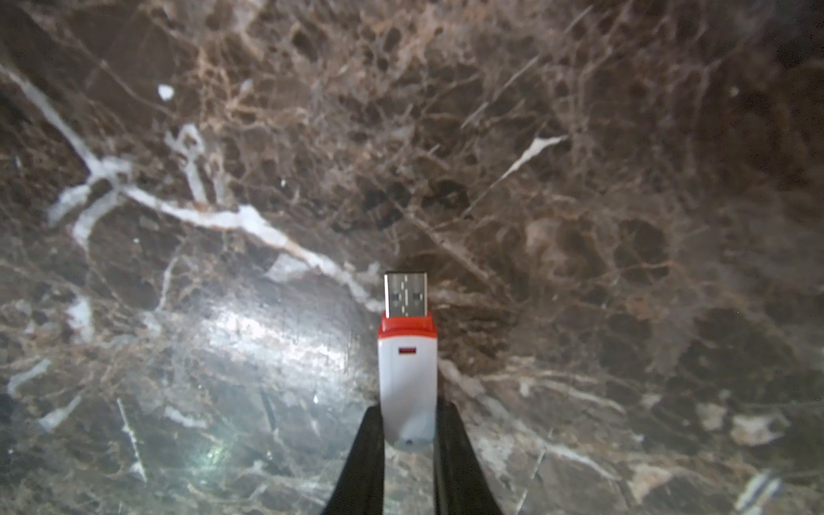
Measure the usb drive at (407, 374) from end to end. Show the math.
Actual size ~ 5.3 cm
Edge pixels: (407, 272), (407, 450)
Apparent size = 450 - 272 = 178 px
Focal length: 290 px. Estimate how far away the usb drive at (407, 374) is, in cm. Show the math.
Distance = focal length * actual size / apparent size = 290 * 5.3 / 178 = 8.6 cm
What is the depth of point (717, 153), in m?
0.07
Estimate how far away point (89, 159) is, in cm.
8.5
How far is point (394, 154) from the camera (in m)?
0.08
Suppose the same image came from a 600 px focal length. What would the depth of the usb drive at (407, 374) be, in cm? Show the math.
Distance = focal length * actual size / apparent size = 600 * 5.3 / 178 = 17.9 cm
